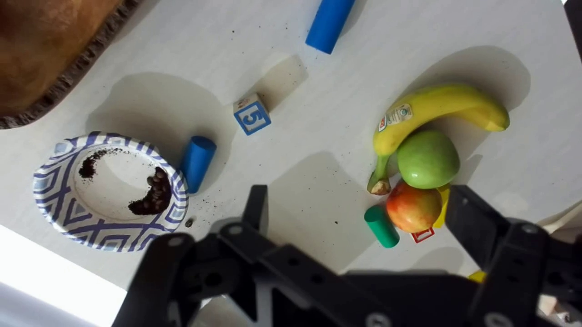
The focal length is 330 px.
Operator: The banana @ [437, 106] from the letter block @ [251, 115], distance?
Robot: 206 mm
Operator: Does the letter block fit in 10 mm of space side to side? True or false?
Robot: false
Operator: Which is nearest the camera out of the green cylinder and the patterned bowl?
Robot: the patterned bowl
